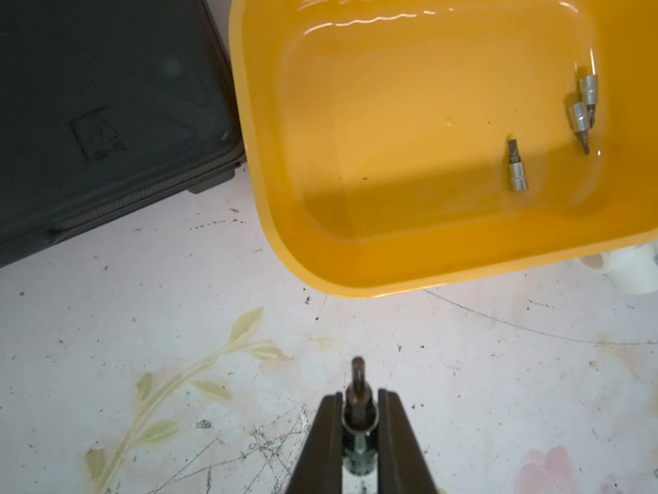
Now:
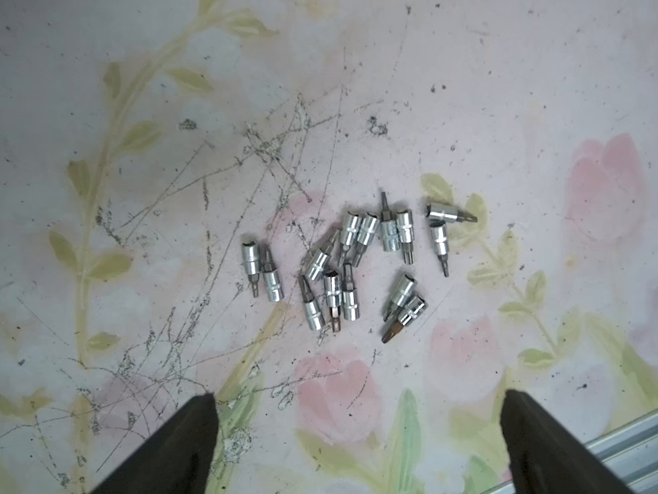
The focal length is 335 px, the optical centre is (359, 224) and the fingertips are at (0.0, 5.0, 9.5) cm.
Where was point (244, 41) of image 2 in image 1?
[264, 363]
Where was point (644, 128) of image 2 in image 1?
[576, 442]
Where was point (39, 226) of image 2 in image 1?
out of view
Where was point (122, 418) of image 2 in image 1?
out of view
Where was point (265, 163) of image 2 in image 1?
[266, 457]
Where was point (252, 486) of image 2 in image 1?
out of view
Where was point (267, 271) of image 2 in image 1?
out of view
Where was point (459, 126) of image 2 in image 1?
[432, 435]
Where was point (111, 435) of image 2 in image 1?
out of view
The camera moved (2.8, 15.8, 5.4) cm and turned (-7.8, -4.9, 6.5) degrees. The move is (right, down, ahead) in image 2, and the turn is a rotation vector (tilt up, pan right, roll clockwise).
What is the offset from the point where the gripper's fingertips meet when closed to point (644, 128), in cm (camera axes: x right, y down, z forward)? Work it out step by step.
In image 1: (576, 442)
Lens distortion: small, but non-square pixels can throw off triangulation
Depth by eye ≈ 20.8 cm
Right of the camera ≈ 17.8 cm
Down from the camera ≈ -5.6 cm
From the fingertips = (right, down, depth) - fingertips = (17.8, -5.6, 20.8) - (0.0, 5.0, 9.5) = (17.8, -10.6, 11.3) cm
Would the fingertips close on that exact spot? no
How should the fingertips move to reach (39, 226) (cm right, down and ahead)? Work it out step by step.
In image 1: out of view, so can't triangulate
Depth by eye ≈ 20.1 cm
Right of the camera = (x - centre x) * depth / focal length = (39 - 359) * 20.1 / 335 = -19.2 cm
Down from the camera = (y - centre y) * depth / focal length = (226 - 224) * 20.1 / 335 = 0.1 cm
From the fingertips = (right, down, depth) - fingertips = (-19.2, 0.1, 20.1) - (0.0, 5.0, 9.5) = (-19.2, -4.9, 10.6) cm
Would the fingertips close on that exact spot? no
